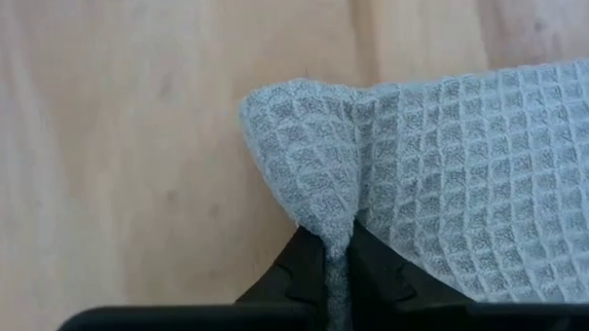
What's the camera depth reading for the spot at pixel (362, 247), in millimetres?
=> Close to 83 mm.
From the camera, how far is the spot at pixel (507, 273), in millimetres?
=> 107 mm.
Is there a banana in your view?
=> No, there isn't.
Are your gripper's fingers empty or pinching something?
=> Pinching something.
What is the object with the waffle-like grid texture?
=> A cloth.
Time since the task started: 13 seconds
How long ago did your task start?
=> Your task started 13 seconds ago.
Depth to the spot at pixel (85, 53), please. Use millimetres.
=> Estimated at 113 mm.
